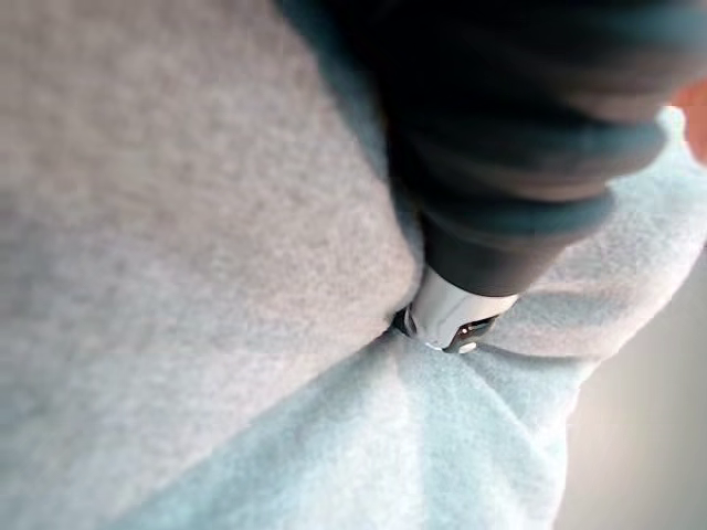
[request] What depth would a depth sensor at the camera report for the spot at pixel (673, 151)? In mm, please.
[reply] approximately 78 millimetres
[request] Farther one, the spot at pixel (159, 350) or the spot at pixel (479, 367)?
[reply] the spot at pixel (479, 367)
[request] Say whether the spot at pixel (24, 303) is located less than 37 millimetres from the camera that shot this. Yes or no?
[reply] no
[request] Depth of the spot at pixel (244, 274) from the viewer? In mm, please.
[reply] approximately 71 millimetres
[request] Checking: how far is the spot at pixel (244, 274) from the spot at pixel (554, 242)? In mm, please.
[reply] approximately 66 millimetres
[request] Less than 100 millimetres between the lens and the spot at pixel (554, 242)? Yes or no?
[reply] yes
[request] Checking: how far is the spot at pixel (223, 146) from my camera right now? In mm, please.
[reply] approximately 60 millimetres
